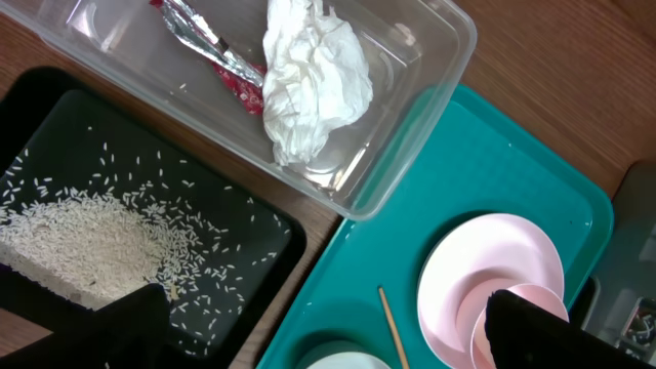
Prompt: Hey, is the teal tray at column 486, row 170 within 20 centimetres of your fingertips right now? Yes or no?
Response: no

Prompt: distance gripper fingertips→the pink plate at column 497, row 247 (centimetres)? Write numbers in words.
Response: thirty-five centimetres

